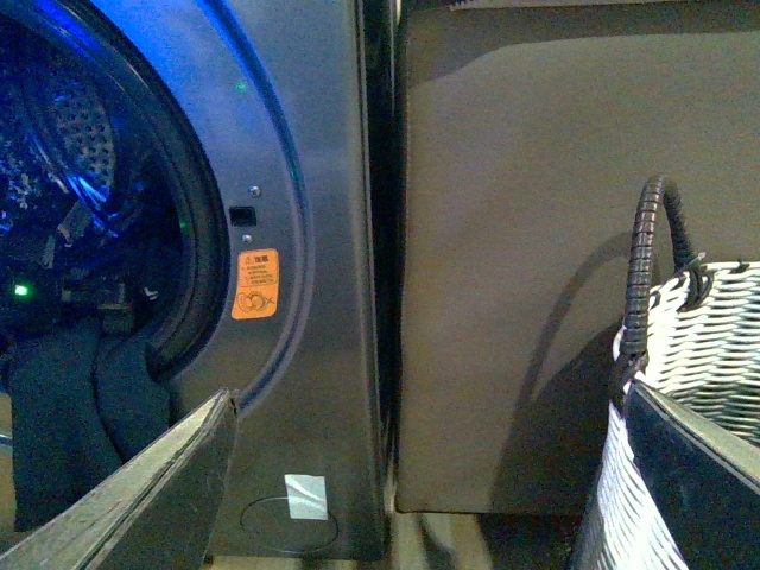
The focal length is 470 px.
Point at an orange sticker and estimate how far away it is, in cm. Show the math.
Location: (255, 285)
Opposite edges: (236, 284), (279, 284)
Apparent size = 279 - 236 = 43 px
True size ≈ 3.2 cm
Depth = focal length * true size / apparent size = 470 * 3.2 / 43 = 35.0 cm
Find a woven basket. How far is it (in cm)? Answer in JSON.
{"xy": [700, 344], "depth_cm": 32.2}
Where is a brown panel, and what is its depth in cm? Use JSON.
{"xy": [512, 236], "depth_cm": 31.5}
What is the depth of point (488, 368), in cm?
37.7
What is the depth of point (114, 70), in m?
0.277
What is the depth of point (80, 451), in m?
0.395
